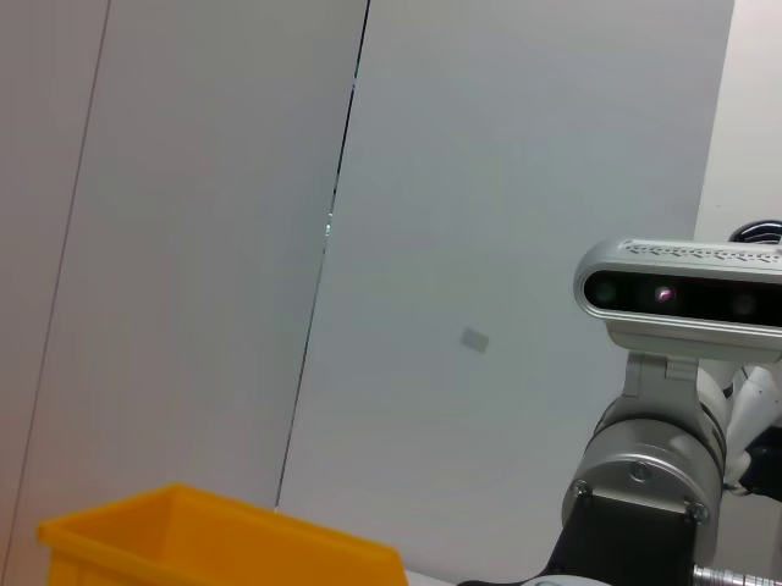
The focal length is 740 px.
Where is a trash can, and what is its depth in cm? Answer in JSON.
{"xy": [209, 538], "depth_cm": 54.6}
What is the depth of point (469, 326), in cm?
82.4
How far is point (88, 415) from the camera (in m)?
0.55
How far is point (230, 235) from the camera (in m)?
0.68
